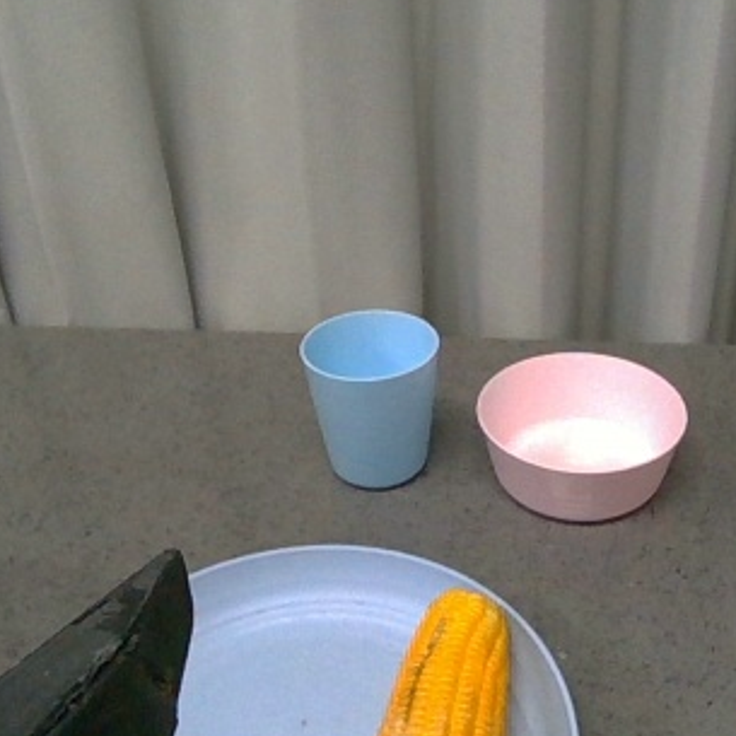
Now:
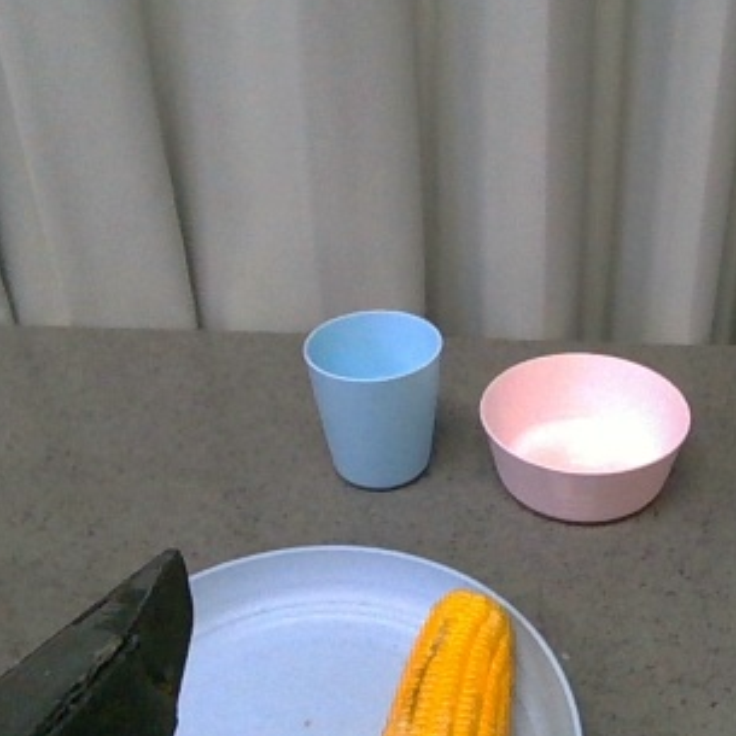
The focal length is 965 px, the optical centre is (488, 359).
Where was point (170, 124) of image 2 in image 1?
[167, 124]
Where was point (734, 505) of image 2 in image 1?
[731, 504]
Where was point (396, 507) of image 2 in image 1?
[394, 507]
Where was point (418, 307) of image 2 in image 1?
[415, 307]
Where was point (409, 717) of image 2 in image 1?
[405, 716]
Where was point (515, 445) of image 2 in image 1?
[512, 444]
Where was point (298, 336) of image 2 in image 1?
[294, 336]
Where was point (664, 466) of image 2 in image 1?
[661, 465]
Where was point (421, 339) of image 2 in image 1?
[417, 338]
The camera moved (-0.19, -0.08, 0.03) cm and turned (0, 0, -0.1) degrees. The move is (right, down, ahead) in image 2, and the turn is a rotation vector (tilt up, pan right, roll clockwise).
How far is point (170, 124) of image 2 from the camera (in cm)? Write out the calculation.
Match in image 1: (167, 124)
Lens distortion: small
Corrected for the turn = (167, 124) rotated by (0, 0, 0.1) degrees = (167, 123)
Disparity in x = 167 - 170 = -3 px, too small to triangulate
Depth by eye: about 66.3 cm
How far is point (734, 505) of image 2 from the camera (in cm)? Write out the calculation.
Match in image 1: (731, 504)
Lens distortion: small
Corrected for the turn = (731, 504) rotated by (0, 0, 0.1) degrees = (731, 504)
Disparity in x = 731 - 734 = -3 px, too small to triangulate
Depth by eye: about 54.5 cm
